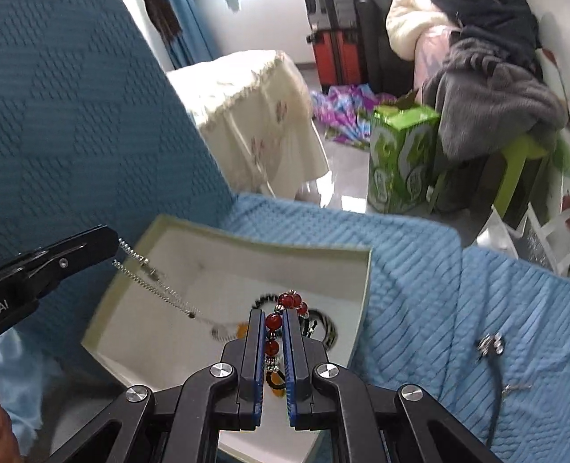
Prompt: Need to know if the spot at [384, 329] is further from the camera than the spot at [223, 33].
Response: No.

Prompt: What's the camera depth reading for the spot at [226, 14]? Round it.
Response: 170 centimeters.

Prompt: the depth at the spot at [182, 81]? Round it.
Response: 55 centimeters.

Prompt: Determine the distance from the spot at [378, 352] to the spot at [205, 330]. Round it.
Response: 21 centimeters.

